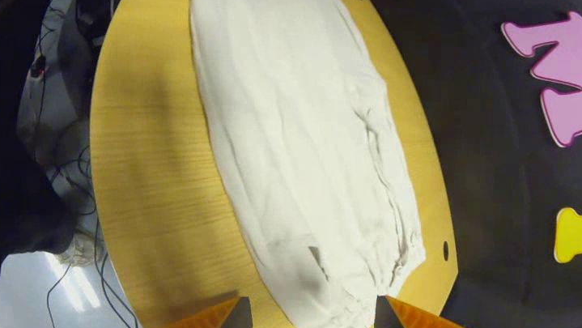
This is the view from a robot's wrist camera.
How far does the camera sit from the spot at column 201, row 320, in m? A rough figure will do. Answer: 0.10 meters
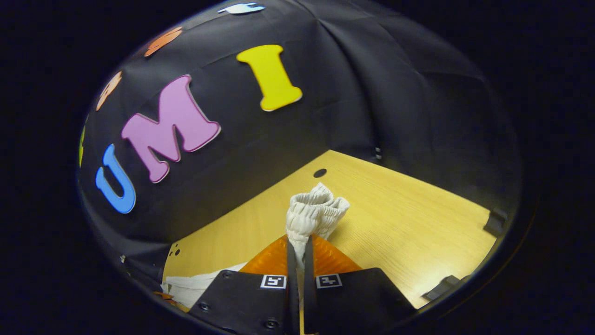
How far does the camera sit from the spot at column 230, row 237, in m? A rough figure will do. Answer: 0.37 meters
